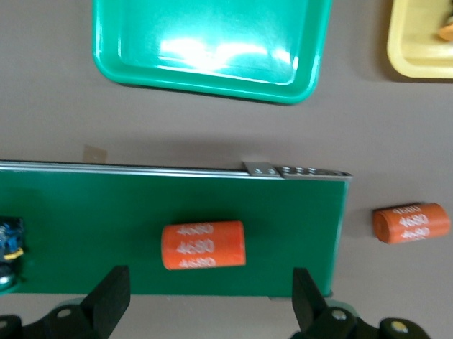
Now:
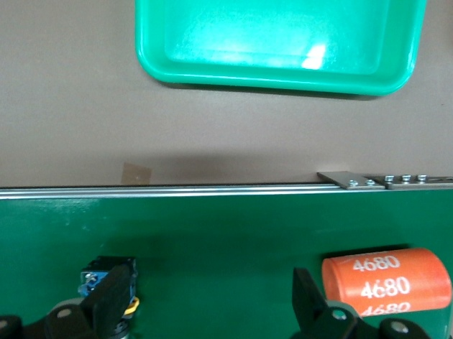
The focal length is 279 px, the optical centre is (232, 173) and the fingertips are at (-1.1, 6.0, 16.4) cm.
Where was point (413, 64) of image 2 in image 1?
[316, 79]
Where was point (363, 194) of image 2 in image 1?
[262, 180]
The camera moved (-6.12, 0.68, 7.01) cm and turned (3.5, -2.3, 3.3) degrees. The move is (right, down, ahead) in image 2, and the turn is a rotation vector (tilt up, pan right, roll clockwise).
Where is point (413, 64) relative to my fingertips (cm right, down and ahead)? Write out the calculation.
Match in image 1: (316, 79)
Lens distortion: small
Corrected for the turn = (316, 79) rotated by (-3.5, 2.3, -3.3) degrees = (322, 92)
Disparity in x = 322 - 413 = -91 px
Pixels from centre = 322 - 232 = 90 px
Depth = (focal length * move right - pixels from centre * move ahead) / disparity = (279 * (-6.12) - 90 * 7.01) / (-91) = (-1707.48 - 630.9) / (-91) = -2338.38 / (-91) = 25.7 cm
Right of the camera: about 16.9 cm
Down from the camera: about -10.2 cm
Offset = (right, down, depth) - fingertips = (16.9, -10.2, 25.7) - (-1.1, 6.0, 16.4) = (18.0, -16.2, 9.3) cm
Would closing now pinch that exact spot? no
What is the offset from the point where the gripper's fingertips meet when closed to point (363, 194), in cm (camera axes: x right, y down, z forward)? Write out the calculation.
Match in image 1: (262, 180)
Lens distortion: small
Corrected for the turn = (262, 180) rotated by (-3.5, 2.3, -3.3) degrees = (274, 195)
Disparity in x = 274 - 363 = -89 px
Pixels from centre = 274 - 232 = 42 px
Depth = (focal length * move right - pixels from centre * move ahead) / disparity = (279 * (-6.12) - 42 * 7.01) / (-89) = (-1707.48 - 294.42) / (-89) = -2001.9 / (-89) = 22.5 cm
Right of the camera = (x - centre x) * depth / focal length = (363 - 232) * 22.5 / 279 = 10.6 cm
Down from the camera = (y - centre y) * depth / focal length = (194 - 173) * 22.5 / 279 = 1.7 cm
Offset = (right, down, depth) - fingertips = (10.6, 1.7, 22.5) - (-1.1, 6.0, 16.4) = (11.7, -4.3, 6.1) cm
Would closing now pinch that exact spot? no
